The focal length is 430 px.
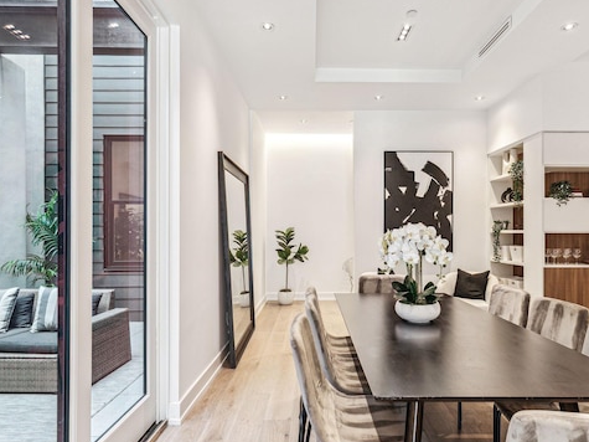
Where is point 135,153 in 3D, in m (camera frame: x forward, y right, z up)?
(2.52, -0.90, 0.38)

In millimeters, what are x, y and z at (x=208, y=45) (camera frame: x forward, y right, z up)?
(3561, -687, 1417)

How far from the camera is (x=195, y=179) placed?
10.3ft

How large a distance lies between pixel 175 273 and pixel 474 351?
178 cm

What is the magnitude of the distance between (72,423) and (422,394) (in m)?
1.30

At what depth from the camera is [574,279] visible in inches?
173

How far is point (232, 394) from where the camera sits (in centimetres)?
322

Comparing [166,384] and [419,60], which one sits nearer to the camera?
[166,384]

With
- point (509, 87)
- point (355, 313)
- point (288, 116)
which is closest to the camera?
point (355, 313)

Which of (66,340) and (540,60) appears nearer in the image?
(66,340)

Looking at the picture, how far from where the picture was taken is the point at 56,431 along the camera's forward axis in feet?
5.36

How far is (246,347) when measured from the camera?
14.9 ft

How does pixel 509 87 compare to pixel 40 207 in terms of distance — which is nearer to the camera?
pixel 40 207

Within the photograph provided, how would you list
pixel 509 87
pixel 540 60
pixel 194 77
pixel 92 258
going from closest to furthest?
1. pixel 92 258
2. pixel 194 77
3. pixel 540 60
4. pixel 509 87

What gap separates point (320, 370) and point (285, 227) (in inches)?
217

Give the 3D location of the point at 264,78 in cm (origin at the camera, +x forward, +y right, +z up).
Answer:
(471, -31, 153)

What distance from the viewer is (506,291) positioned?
2.89 meters

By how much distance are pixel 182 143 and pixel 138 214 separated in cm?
59

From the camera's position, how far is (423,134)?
585 centimetres

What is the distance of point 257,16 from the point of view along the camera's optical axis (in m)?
3.26

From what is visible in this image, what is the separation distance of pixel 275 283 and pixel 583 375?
6218 millimetres

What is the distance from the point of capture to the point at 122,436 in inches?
86.9

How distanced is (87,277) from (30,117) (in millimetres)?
636
